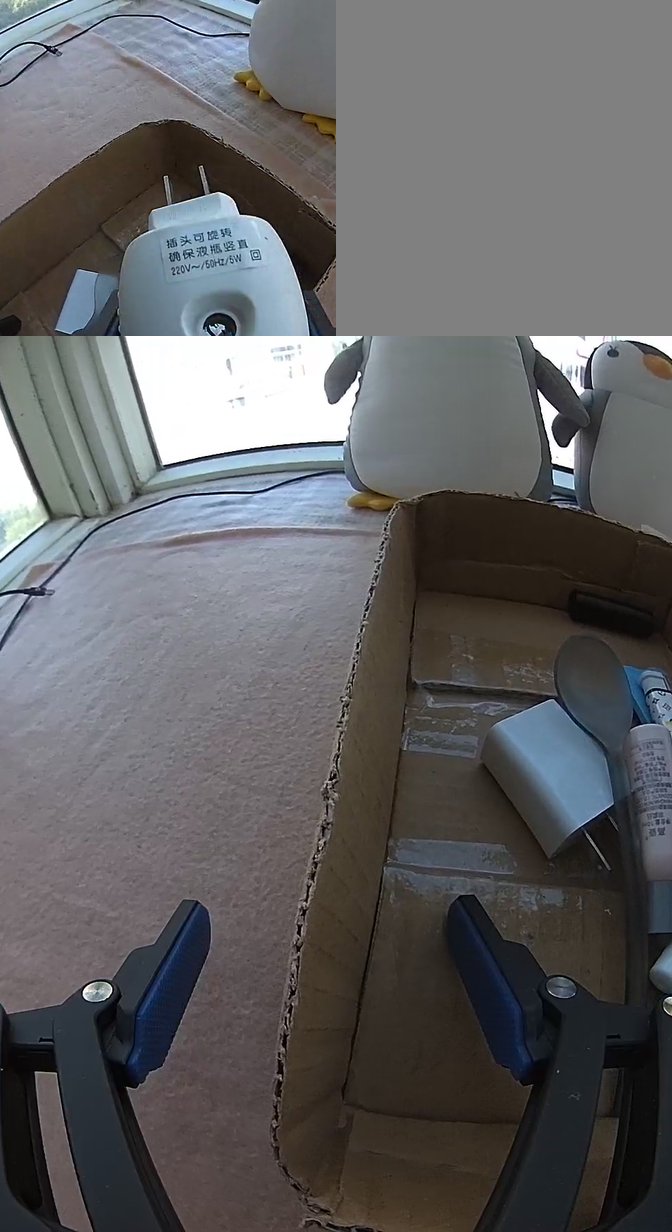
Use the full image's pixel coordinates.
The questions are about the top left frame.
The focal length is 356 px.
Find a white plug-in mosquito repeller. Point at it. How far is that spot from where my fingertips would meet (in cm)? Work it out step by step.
Where the fingertips would meet: at (214, 303), depth: about 12.9 cm
White plug-in mosquito repeller: at (213, 324), depth: about 8.4 cm
Ahead = object depth - fingertip depth = 8.4 - 12.9 = -4.5 cm
Right of the fingertips: about -0.1 cm
Down from the fingertips: about -0.7 cm
Distance = sqrt(ahead^2 + right^2 + down^2) = sqrt((-4.5)^2 + (-0.1)^2 + (-0.7)^2) = 4.6 cm
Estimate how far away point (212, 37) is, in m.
0.459
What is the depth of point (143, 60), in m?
0.427
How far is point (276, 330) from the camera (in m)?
0.081
